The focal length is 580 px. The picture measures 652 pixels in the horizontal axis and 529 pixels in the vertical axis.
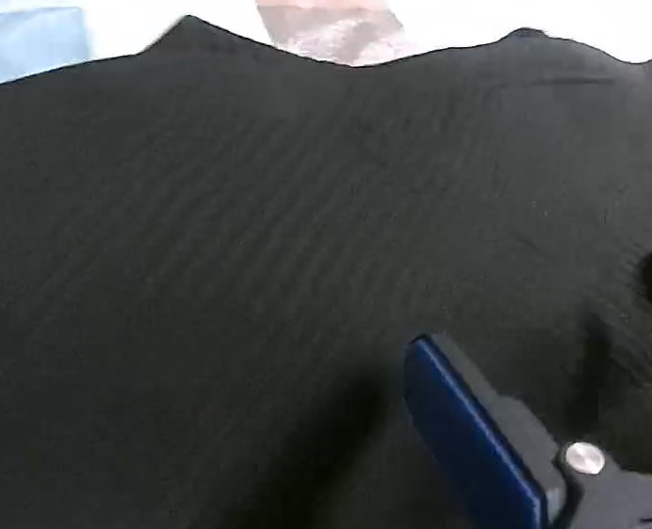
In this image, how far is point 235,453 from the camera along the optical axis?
0.125 m

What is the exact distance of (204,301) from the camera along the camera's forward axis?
13.6 cm

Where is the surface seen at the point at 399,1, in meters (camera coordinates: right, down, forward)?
(0.039, -0.118, 0.247)

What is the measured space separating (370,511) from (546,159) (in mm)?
140

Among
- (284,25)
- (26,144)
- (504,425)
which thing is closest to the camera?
(504,425)

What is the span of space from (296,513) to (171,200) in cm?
8.4

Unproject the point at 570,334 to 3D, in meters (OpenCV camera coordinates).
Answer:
(0.080, 0.025, 0.175)

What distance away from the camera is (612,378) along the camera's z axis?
0.173m

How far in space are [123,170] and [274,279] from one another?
0.048 meters

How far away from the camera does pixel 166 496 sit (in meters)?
0.116

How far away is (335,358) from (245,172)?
56 mm

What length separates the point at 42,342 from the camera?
0.118 meters

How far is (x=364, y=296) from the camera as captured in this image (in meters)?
0.152

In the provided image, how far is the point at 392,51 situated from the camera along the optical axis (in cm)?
22.9

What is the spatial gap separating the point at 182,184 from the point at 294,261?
0.036 metres

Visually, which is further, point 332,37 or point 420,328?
point 332,37

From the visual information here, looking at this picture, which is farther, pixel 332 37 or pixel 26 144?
pixel 332 37

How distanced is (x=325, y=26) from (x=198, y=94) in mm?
80

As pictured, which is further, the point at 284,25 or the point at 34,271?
the point at 284,25

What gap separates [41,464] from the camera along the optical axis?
0.108 metres

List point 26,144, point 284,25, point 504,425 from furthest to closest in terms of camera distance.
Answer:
point 284,25, point 26,144, point 504,425

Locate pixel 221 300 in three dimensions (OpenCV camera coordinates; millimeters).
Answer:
(-25, 9, 137)

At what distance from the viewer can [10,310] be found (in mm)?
118
